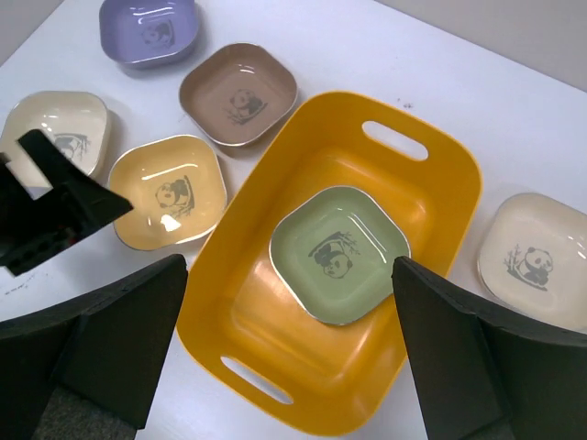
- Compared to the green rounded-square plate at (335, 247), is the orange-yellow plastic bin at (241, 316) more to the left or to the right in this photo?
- left
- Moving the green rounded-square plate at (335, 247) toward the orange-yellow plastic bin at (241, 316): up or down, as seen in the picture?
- down
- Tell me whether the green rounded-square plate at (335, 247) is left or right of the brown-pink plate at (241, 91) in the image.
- right
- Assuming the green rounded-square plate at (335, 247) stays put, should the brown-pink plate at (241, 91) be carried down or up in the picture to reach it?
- down
